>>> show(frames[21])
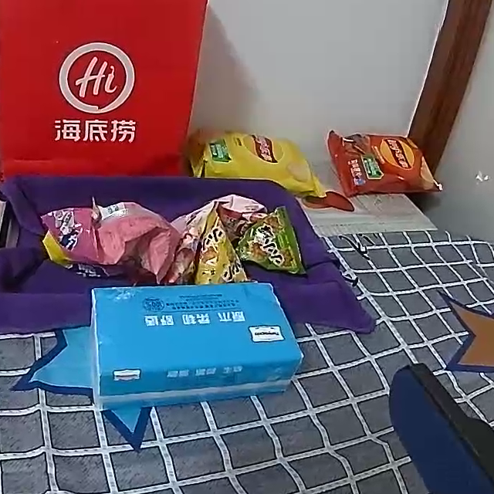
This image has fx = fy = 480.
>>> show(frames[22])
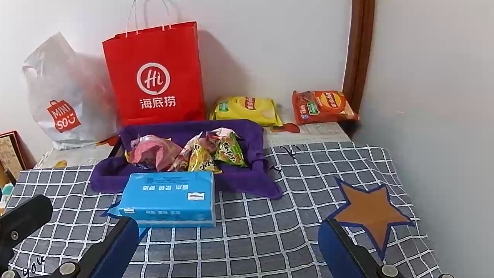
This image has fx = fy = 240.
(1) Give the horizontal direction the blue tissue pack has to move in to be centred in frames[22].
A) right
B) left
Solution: A) right
